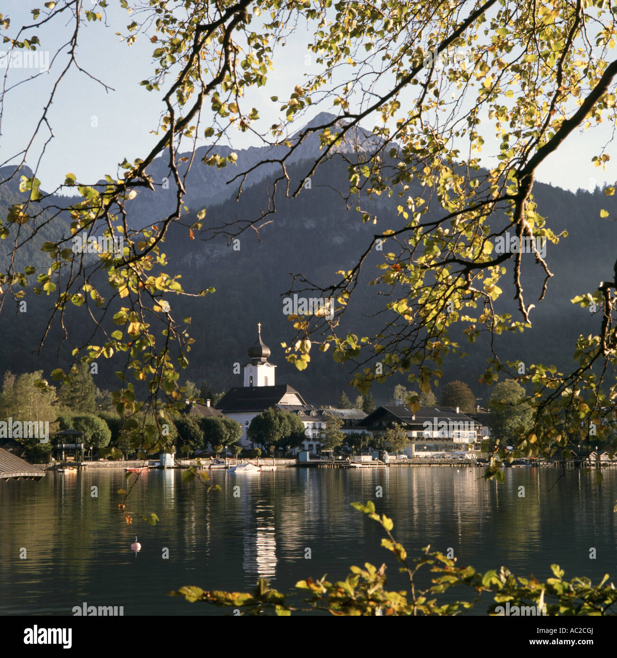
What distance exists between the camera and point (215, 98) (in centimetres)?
629

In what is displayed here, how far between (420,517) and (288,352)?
43549 millimetres

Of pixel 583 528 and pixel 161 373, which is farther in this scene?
pixel 583 528

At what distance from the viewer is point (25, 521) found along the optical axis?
44.2m

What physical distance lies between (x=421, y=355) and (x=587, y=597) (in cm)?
195

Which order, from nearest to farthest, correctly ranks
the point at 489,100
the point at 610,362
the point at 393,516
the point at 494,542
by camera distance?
the point at 610,362, the point at 489,100, the point at 494,542, the point at 393,516

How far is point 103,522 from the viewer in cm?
4356

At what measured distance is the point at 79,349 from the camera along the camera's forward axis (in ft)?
16.9

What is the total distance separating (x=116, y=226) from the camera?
476cm

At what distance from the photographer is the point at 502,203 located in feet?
28.0

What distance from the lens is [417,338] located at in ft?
19.7

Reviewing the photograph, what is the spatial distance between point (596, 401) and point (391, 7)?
495 cm

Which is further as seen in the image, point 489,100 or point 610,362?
point 489,100

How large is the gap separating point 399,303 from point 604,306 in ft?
5.68

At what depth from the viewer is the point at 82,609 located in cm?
2188

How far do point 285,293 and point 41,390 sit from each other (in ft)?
5.63

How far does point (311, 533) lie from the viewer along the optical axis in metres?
39.6

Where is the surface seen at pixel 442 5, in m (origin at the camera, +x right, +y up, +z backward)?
(1.57, 3.78, -8.55)

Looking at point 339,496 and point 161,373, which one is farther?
point 339,496

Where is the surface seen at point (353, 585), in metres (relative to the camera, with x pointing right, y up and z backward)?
(0.22, -1.22, -3.47)

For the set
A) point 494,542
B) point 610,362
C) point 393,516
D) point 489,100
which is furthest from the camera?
point 393,516

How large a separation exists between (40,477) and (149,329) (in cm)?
2607

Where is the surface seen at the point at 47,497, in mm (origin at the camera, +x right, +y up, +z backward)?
(-21327, -13817, -59844)
